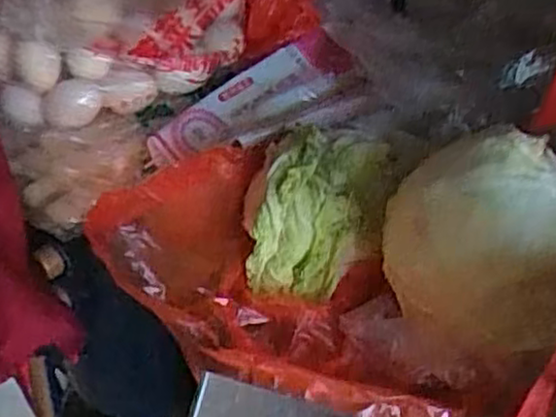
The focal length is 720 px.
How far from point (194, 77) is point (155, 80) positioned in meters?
0.035

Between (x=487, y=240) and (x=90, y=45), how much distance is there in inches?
14.59

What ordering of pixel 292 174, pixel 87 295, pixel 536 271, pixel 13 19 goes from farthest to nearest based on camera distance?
pixel 87 295 > pixel 13 19 > pixel 292 174 > pixel 536 271

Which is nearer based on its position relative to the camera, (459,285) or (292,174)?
(459,285)

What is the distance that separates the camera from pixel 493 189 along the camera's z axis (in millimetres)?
401

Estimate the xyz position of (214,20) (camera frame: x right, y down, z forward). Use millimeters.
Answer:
(-58, -173, 663)

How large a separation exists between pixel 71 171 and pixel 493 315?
36.3 cm

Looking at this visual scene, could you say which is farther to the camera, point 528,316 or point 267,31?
point 267,31

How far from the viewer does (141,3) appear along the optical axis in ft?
2.116

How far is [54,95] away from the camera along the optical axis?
635mm

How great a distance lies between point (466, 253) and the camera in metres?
0.412

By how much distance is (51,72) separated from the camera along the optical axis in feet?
2.098

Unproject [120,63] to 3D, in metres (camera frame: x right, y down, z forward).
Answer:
(-0.138, -0.127, 0.628)

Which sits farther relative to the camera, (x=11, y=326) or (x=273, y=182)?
(x=11, y=326)

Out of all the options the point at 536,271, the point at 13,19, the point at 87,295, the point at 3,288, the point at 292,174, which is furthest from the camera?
the point at 87,295

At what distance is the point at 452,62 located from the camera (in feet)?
1.842

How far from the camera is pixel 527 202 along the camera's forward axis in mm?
398

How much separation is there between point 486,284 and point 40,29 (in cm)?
41.9

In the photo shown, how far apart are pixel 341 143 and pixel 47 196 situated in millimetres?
268

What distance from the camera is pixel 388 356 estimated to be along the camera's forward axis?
0.450 meters

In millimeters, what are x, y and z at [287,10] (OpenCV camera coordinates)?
(9, -185, 675)

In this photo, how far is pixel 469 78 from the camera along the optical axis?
546mm

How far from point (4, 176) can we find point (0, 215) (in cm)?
4.1
